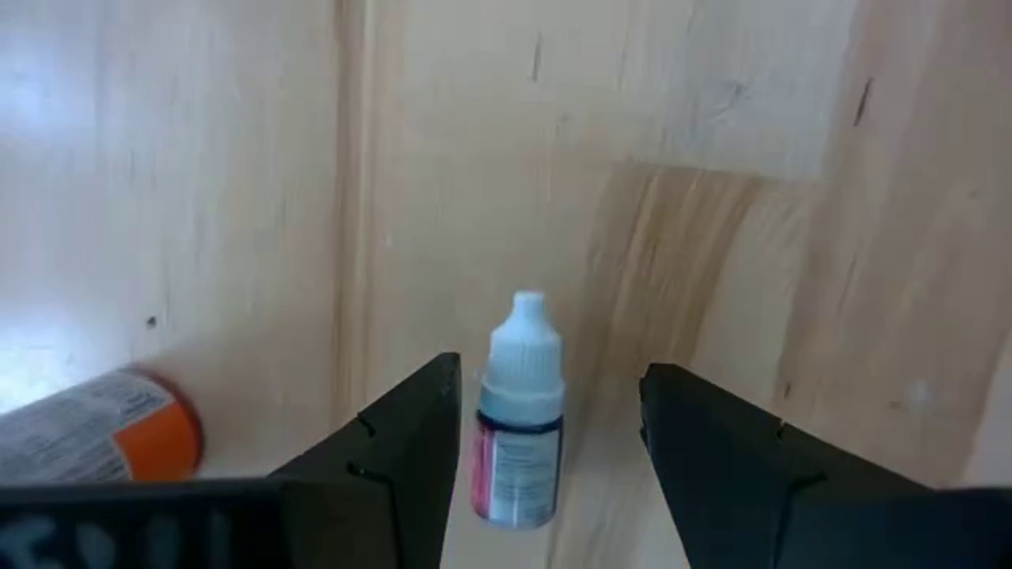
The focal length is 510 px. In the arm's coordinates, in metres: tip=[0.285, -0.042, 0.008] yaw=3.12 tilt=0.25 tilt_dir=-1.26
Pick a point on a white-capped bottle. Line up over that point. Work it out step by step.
White-capped bottle: pixel (519, 419)
Going straight down, the gripper lands at: (557, 379)
Error right in the image: about -0.007 m
Error up in the image: about -0.006 m
Image right, in the arm's axes = (cos(yaw), sin(yaw)) = (cos(3.12), sin(3.12)) = (-1.000, 0.022)
Image up, in the arm's axes = (-sin(yaw), cos(yaw)) = (-0.022, -1.000)
Move = error right * image right + error up * image up = -0.007 * (-1.000, 0.022) + (-0.006) * (-0.022, -1.000) = (0.007, 0.006) m
Goal = tip + move = (0.285, -0.042) + (0.007, 0.006) = (0.292, -0.036) m
Distance to move = sqrt(0.007^2 + 0.006^2) = 0.009 m
Lined up before the move (within 0.02 m)? 0.009 < 0.02, so yes
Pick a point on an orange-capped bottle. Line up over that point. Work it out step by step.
Orange-capped bottle: pixel (95, 443)
Going straight down, the gripper lands at: (557, 379)
Error right in the image: about -0.095 m
Error up in the image: about -0.012 m
Image right, in the arm's axes = (cos(yaw), sin(yaw)) = (cos(3.12), sin(3.12)) = (-1.000, 0.022)
Image up, in the arm's axes = (-sin(yaw), cos(yaw)) = (-0.022, -1.000)
Move = error right * image right + error up * image up = -0.095 * (-1.000, 0.022) + (-0.012) * (-0.022, -1.000) = (0.095, 0.010) m
Goal = tip + move = (0.285, -0.042) + (0.095, 0.010) = (0.380, -0.032) m
Distance to move = sqrt(0.095^2 + 0.010^2) = 0.096 m
Lined up before the move (within 0.02 m)? 0.096 >= 0.02, so no
